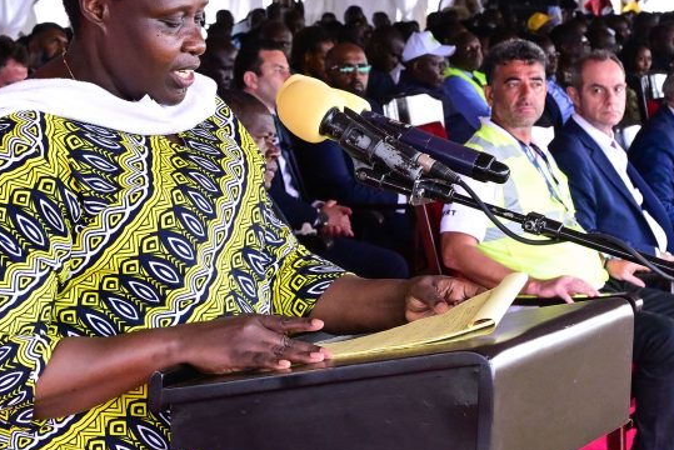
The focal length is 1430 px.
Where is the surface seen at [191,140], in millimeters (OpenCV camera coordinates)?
(-174, -101, 1704)

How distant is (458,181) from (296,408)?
1.33 ft

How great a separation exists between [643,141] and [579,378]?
11.5 feet

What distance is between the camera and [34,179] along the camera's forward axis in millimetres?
1510

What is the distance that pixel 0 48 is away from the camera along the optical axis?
576cm

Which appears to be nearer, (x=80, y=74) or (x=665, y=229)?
(x=80, y=74)

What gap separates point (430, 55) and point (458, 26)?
1.94m

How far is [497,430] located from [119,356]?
413 millimetres

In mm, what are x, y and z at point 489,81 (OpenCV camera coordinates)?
(426, -400, 3982)

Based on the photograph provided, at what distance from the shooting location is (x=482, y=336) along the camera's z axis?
1337 mm

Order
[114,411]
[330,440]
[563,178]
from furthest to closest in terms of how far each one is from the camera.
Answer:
[563,178], [114,411], [330,440]

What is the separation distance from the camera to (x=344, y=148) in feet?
5.55

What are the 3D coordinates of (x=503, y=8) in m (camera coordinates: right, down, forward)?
(2.29, -2.99, 19.58)

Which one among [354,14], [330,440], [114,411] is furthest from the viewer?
[354,14]

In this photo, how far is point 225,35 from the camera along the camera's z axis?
8.04m

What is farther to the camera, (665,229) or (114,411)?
(665,229)

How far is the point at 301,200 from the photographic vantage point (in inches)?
203

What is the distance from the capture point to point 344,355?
4.53 ft

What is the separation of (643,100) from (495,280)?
386 centimetres

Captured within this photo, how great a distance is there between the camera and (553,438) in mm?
1370

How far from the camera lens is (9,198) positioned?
1487 mm

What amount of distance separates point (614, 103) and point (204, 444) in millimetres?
3036

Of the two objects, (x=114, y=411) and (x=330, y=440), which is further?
(x=114, y=411)
